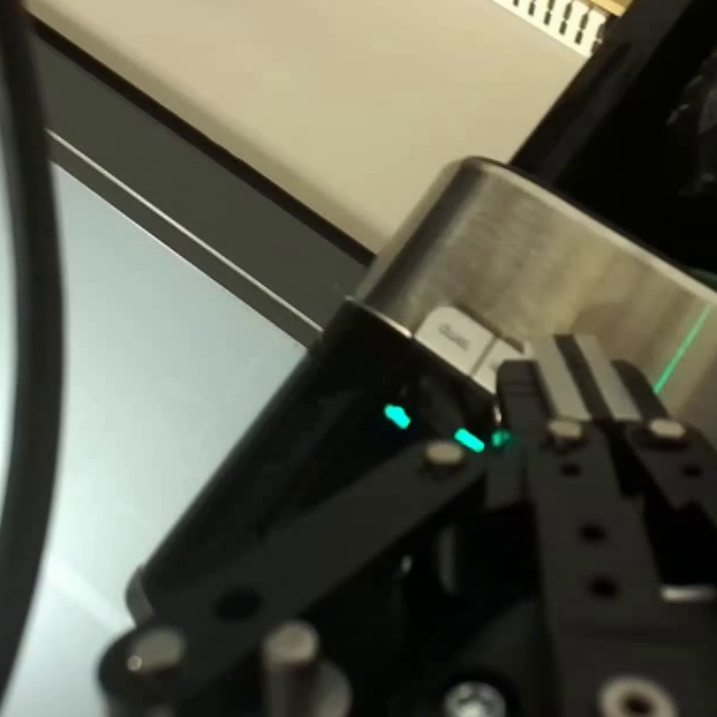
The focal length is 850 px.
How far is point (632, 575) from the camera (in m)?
0.09
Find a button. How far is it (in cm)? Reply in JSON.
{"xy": [448, 334], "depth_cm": 18.5}
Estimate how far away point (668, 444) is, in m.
0.13
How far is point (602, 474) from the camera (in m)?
0.12
